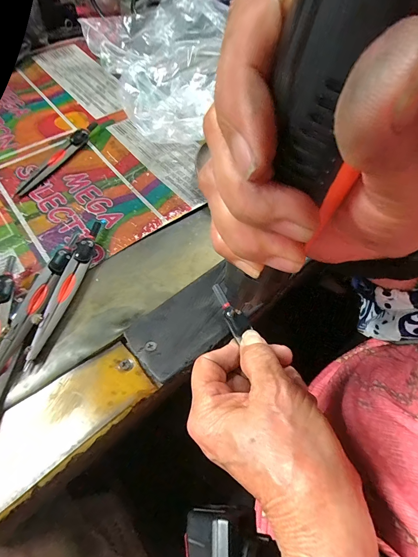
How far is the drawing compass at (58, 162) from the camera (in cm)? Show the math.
Edge pixels: (19, 197), (96, 122)
Physical size ≈ 11.6 cm
Size in pixels = √((96 - 19)² + (197 - 122)²) = 107 px
Focal length ≈ 300 px
Depth = focal length · physical size / size in pixels = 300 · 11.6 / 107 = 32.5 cm
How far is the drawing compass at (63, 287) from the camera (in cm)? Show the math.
Edge pixels: (100, 221), (26, 371)
Physical size ≈ 13.2 cm
Size in pixels = √((100 - 26)² + (371 - 221)²) = 167 px
Depth = focal length · physical size / size in pixels = 300 · 13.2 / 167 = 23.7 cm
